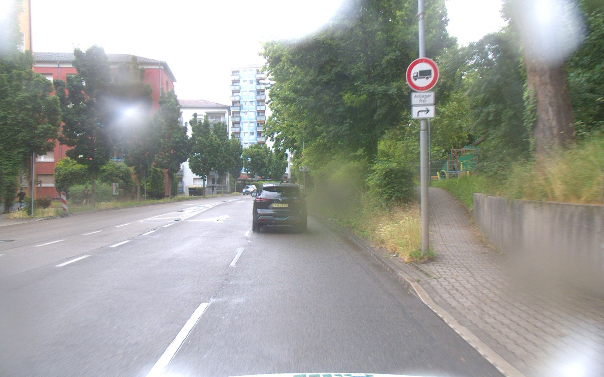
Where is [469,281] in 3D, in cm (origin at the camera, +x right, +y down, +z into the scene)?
(236, 133, 737)

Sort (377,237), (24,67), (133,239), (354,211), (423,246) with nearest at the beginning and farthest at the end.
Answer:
1. (423,246)
2. (377,237)
3. (133,239)
4. (354,211)
5. (24,67)

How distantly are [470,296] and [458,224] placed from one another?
628 cm

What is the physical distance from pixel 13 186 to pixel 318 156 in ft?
63.1

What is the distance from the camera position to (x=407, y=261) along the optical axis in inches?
371

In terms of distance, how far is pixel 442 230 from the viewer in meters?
12.3

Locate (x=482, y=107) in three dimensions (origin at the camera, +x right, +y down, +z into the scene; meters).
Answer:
(3.96, -1.68, 11.47)

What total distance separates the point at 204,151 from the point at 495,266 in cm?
6290

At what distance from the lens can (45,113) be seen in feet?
89.3

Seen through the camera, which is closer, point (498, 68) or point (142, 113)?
point (498, 68)

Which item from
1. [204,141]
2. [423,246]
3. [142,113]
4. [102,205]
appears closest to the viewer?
[423,246]

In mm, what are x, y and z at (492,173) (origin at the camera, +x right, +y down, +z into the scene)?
(4010, -248, 10976)

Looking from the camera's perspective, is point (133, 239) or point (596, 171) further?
point (133, 239)

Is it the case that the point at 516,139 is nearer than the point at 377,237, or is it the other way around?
the point at 516,139

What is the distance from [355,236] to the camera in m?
15.1

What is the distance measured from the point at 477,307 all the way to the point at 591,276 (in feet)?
5.59

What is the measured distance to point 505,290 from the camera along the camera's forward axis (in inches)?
270

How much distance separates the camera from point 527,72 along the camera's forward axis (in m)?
9.54

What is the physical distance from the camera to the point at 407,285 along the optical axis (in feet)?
25.8

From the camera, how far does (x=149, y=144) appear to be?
44.2m

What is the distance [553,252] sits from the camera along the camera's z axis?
7658mm

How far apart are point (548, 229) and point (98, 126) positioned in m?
32.0

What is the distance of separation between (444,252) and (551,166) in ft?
8.80
